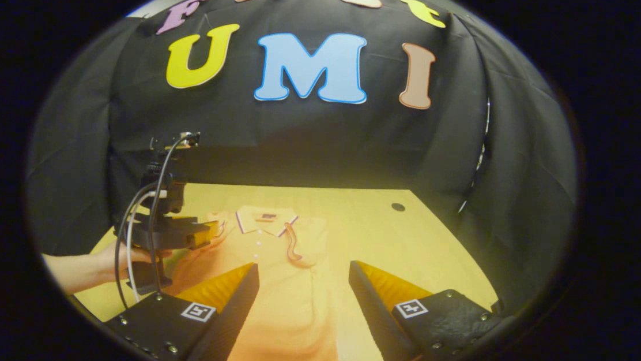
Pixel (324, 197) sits 63.6 cm from the camera.
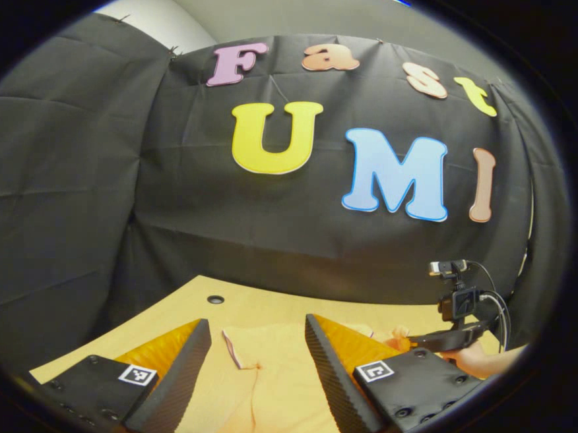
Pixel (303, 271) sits 74.3 cm from the camera.
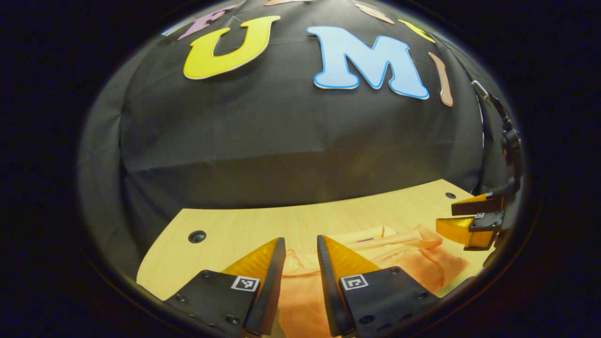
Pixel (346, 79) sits 31.7 cm from the camera.
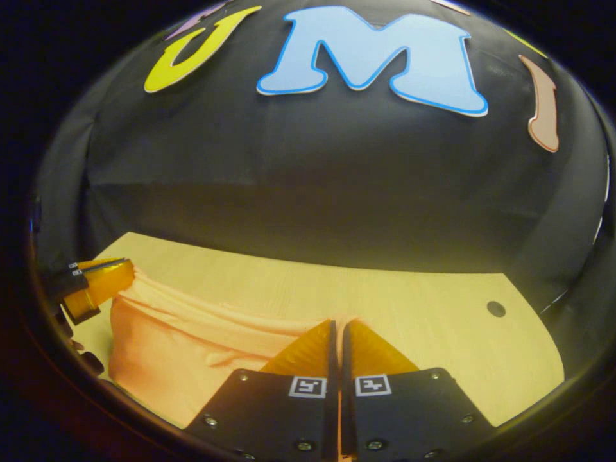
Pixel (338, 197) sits 31.8 cm from the camera.
